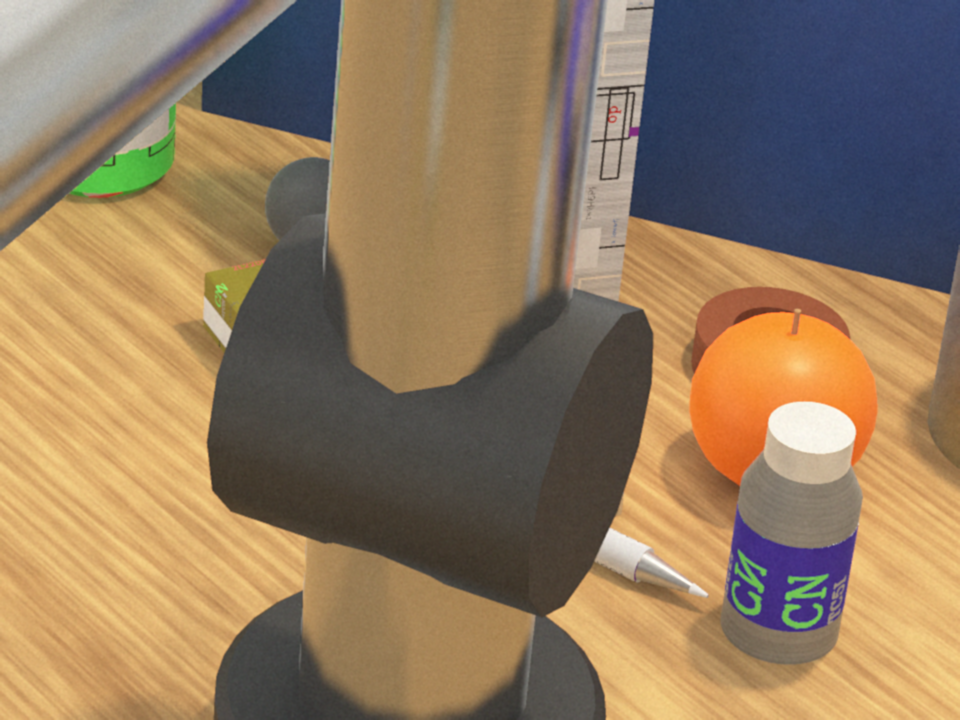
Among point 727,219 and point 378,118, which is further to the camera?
point 727,219

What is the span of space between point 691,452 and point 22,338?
10.47 inches

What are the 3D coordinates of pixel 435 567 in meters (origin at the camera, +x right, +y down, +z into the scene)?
(-0.013, 0.063, 0.989)

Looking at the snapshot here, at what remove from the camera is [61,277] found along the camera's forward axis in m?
1.32

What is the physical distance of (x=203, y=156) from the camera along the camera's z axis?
4.622 ft

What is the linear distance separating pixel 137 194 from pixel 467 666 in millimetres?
411

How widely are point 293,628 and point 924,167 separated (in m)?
0.38

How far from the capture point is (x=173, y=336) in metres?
1.30

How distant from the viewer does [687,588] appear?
1.18 m

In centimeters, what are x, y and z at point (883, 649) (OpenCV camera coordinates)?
(14.4, 10.3, 117.0)

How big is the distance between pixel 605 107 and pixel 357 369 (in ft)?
1.08

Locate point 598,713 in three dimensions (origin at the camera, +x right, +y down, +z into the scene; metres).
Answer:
(0.039, 0.116, 1.079)

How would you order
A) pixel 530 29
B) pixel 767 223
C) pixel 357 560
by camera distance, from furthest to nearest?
pixel 767 223
pixel 357 560
pixel 530 29

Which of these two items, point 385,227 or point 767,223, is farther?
point 767,223

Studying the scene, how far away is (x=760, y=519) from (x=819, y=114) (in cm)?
26.3

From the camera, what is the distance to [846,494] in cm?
112.8

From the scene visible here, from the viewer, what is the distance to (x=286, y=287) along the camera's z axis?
38.91 inches

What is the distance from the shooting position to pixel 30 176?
68.7cm

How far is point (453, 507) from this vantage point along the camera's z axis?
96.8 cm

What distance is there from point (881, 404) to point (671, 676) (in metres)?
0.20

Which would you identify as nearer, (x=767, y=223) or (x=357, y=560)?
(x=357, y=560)

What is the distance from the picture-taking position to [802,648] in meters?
1.16

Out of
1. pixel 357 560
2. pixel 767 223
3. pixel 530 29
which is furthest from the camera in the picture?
pixel 767 223
